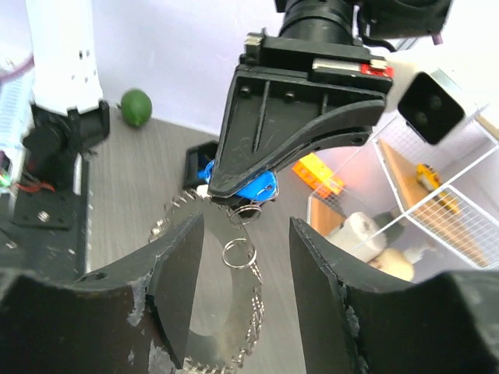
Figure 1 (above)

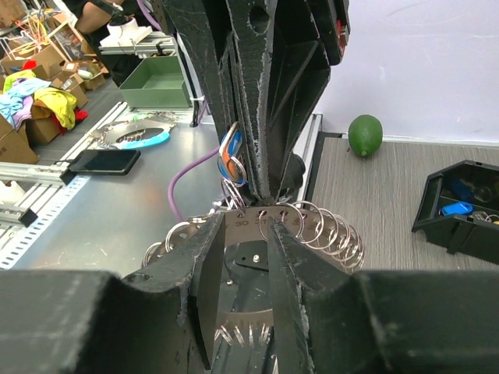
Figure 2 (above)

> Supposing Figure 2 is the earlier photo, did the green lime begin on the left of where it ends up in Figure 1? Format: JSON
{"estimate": "no"}
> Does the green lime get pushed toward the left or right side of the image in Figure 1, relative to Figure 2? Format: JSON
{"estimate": "left"}
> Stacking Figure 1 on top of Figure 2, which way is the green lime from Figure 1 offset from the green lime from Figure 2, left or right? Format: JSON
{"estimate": "left"}
